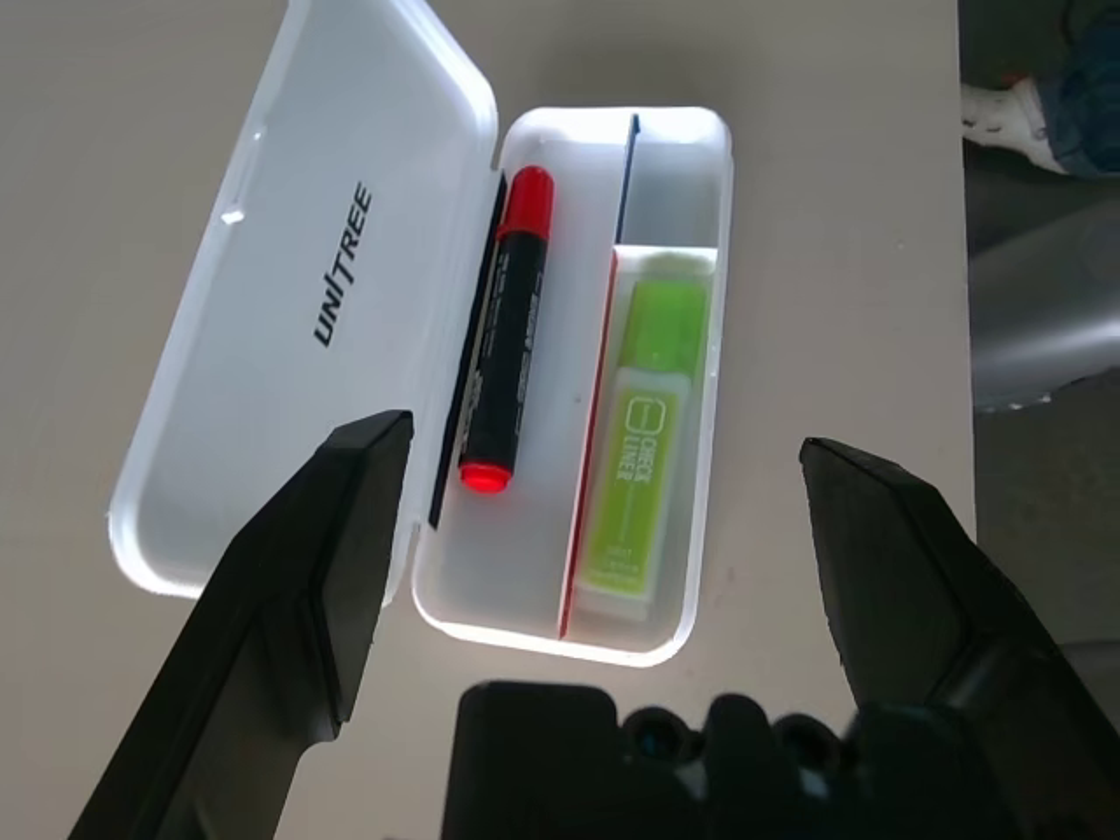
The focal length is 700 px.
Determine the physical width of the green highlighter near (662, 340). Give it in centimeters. 2.3 centimeters
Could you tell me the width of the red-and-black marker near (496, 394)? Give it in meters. 0.017 meters
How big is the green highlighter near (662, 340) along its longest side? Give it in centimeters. 11.1 centimeters
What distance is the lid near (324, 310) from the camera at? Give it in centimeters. 20.2 centimeters
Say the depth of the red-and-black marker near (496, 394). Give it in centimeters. 23.1 centimeters
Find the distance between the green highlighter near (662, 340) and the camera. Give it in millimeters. 228 millimeters
